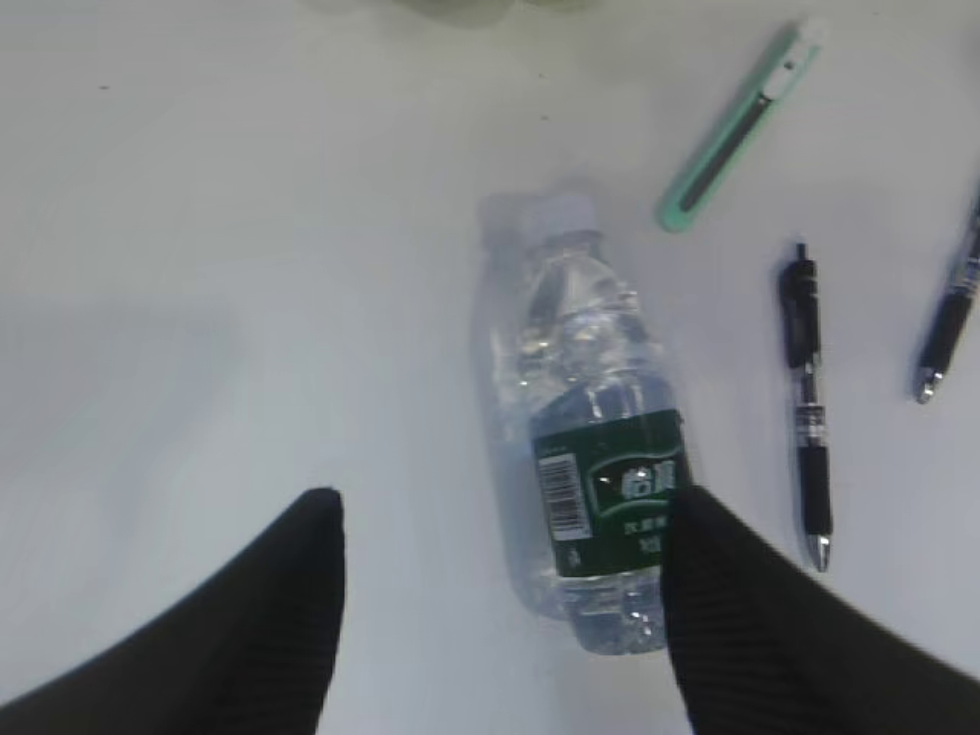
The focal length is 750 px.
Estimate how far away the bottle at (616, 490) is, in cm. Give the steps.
Real span ≈ 17.4 cm
Endpoints: (562, 197), (647, 651)
Span in the image = √((647 - 562)² + (651 - 197)²) = 462 px
Distance = focal length × real span / span in the image = 750 × 17.4 / 462 = 28.2 cm
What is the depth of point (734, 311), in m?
0.348
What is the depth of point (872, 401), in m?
0.347
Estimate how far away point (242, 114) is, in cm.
34.1
